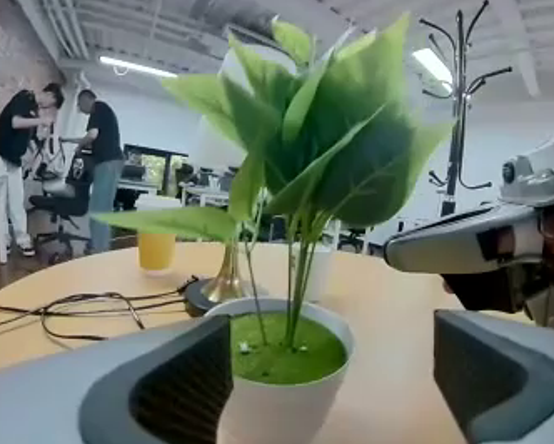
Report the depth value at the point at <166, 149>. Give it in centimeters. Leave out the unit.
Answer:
496.7
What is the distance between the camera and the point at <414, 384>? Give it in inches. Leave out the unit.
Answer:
9.2
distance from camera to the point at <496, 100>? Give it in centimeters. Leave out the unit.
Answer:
256.3
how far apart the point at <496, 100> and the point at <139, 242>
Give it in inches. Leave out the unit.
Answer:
172.7
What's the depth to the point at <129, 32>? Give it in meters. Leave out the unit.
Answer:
2.610
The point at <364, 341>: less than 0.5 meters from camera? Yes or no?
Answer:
yes
